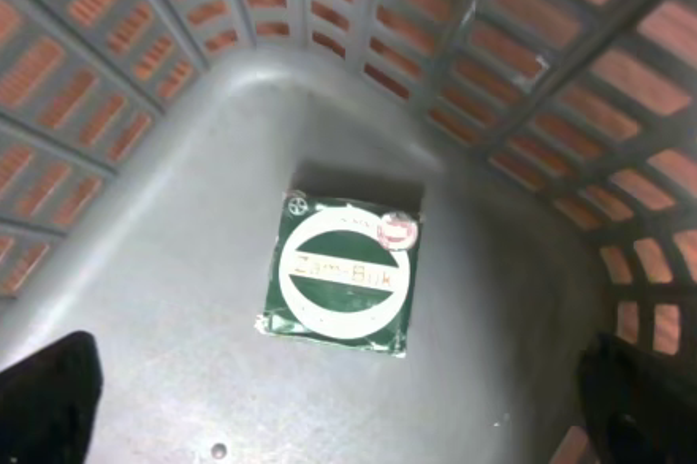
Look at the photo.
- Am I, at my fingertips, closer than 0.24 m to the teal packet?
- Yes
